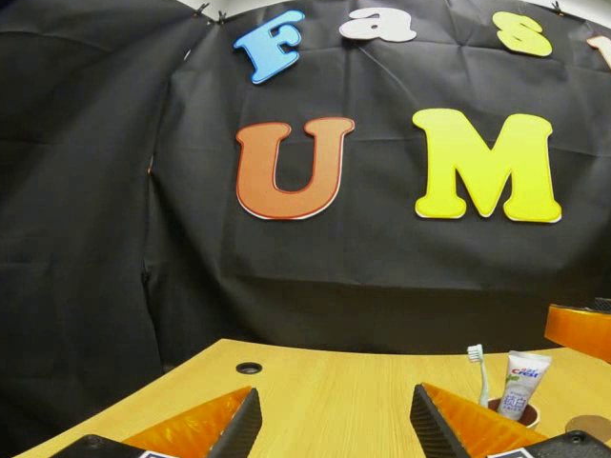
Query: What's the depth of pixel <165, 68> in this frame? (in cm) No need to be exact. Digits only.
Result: 76
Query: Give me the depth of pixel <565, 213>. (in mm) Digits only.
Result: 522
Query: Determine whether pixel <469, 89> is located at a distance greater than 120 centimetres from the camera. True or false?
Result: false
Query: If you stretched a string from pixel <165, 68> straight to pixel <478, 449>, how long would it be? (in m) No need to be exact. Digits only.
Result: 1.09
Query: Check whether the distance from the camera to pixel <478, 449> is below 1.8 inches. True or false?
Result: false
